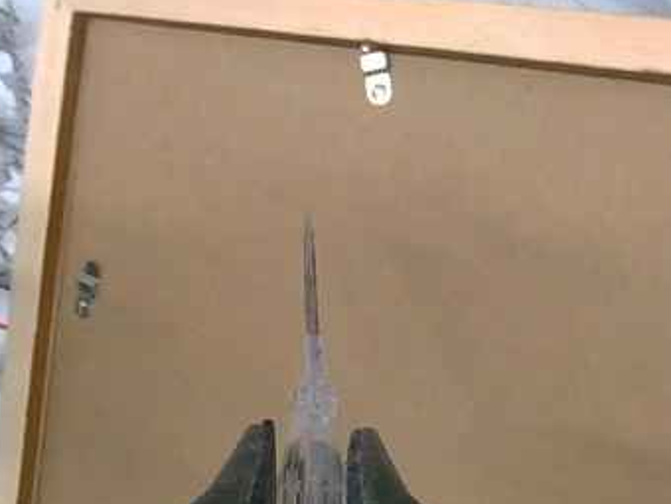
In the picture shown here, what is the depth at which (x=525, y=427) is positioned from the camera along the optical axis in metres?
0.23

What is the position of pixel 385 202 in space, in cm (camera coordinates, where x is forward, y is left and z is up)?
(24.9, -1.6, 1.5)

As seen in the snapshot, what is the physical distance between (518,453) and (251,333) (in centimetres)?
9.9

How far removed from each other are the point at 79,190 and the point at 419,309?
13.9 cm

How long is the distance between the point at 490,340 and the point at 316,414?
0.357 feet

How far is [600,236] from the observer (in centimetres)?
22.2

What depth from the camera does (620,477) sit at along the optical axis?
219 millimetres

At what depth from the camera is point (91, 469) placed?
0.978 feet

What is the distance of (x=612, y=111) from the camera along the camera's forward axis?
0.724ft

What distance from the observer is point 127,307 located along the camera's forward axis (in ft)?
0.95

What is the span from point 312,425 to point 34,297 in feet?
0.64

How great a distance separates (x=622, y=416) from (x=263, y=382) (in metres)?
0.12

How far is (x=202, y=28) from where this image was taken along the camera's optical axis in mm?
271

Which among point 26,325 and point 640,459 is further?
point 26,325

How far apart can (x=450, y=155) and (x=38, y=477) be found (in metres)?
0.21

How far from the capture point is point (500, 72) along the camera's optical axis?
23.4 cm

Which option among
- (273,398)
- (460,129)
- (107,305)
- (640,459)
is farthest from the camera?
(107,305)

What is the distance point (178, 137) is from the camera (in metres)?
0.28

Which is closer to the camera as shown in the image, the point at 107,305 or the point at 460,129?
the point at 460,129

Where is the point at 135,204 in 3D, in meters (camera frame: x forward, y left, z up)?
(0.287, 0.073, 0.017)

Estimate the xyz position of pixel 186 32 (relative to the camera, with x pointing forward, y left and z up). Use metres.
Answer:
(0.278, 0.051, 0.075)

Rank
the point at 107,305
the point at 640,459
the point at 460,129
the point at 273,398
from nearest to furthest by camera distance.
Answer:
the point at 640,459
the point at 460,129
the point at 273,398
the point at 107,305

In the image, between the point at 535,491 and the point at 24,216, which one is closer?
the point at 535,491
